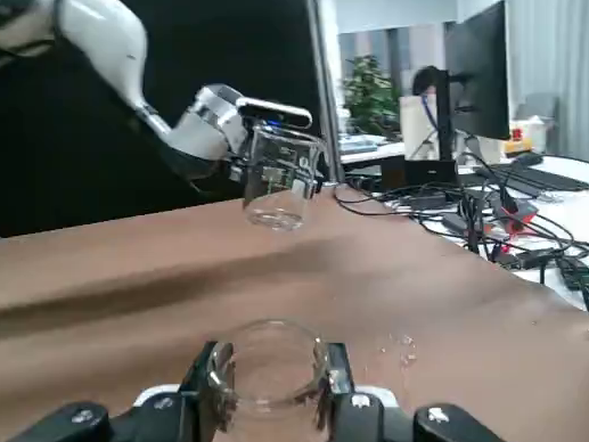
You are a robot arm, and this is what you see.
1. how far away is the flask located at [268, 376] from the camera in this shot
~6.8 inches
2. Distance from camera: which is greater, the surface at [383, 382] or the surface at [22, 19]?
the surface at [22, 19]
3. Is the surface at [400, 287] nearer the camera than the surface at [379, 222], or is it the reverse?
the surface at [400, 287]
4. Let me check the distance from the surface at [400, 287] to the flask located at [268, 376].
~19.7 inches
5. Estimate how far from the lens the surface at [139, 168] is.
~56.2 inches
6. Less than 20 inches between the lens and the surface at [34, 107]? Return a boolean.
false
